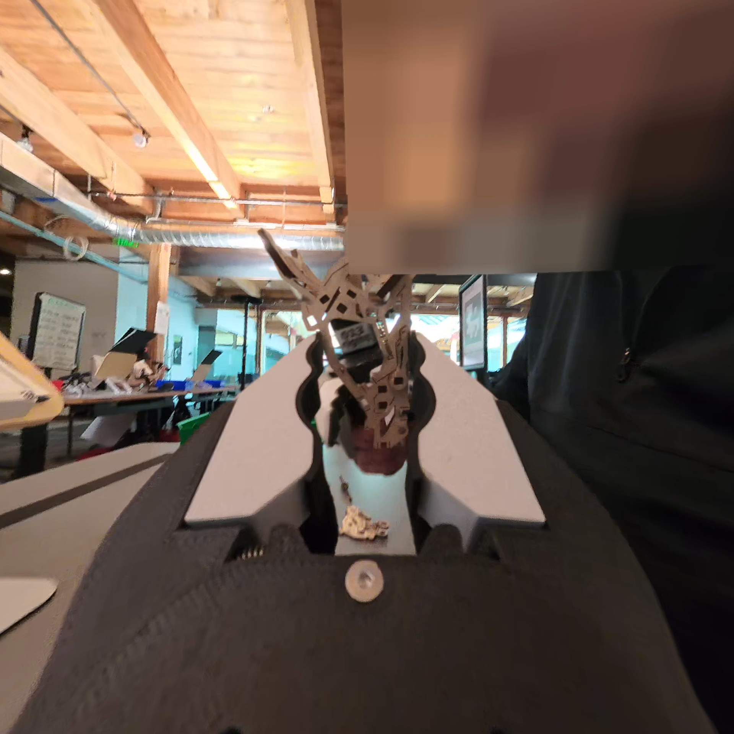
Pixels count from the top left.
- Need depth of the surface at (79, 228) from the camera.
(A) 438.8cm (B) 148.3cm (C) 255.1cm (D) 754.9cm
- (A)
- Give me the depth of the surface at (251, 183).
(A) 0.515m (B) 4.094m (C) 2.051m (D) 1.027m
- (B)
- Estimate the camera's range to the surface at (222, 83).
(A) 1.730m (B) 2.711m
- (B)
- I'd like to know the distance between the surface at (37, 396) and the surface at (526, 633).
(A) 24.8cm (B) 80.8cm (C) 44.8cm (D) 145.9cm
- (C)
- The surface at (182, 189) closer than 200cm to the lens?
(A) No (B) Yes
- (A)
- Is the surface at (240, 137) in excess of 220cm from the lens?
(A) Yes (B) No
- (A)
